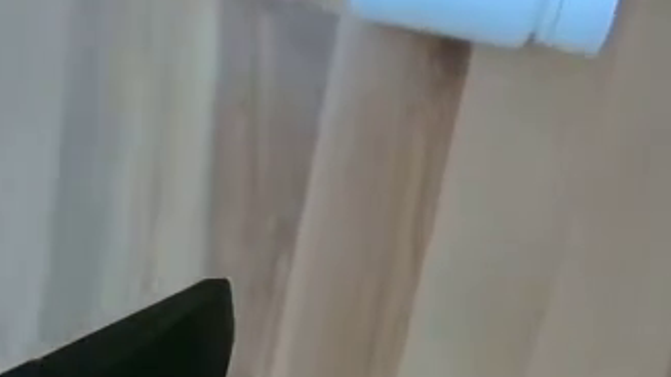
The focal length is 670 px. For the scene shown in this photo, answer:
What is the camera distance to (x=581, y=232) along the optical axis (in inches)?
8.27

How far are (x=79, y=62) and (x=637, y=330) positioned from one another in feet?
0.68

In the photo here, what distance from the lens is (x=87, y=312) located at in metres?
0.25

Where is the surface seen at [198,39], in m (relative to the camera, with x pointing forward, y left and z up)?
(0.223, 0.043, 0.048)

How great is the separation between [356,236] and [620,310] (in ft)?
0.30

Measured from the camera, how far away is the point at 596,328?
21.5cm

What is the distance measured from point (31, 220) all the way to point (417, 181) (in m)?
0.14

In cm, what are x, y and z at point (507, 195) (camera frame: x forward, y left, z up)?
(21.3, -5.7, -0.2)

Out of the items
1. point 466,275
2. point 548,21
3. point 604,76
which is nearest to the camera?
point 548,21

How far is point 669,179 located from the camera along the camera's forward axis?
201 mm

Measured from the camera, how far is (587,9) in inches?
6.47

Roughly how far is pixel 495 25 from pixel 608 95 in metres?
0.06

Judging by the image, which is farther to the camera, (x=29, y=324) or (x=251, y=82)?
(x=29, y=324)

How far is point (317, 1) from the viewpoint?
0.698 feet

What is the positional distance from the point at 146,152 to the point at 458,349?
12.5cm

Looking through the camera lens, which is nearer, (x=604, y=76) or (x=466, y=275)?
(x=604, y=76)

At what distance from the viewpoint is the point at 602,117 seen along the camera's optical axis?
202 millimetres

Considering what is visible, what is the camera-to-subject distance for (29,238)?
0.815ft

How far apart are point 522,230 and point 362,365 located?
0.243 ft

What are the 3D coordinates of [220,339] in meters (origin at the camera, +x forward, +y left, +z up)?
(0.105, 0.017, -0.023)

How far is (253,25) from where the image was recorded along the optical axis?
8.60 inches

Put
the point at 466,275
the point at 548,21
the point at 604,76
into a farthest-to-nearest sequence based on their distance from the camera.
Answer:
the point at 466,275 → the point at 604,76 → the point at 548,21

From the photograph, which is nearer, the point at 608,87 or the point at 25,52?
the point at 608,87
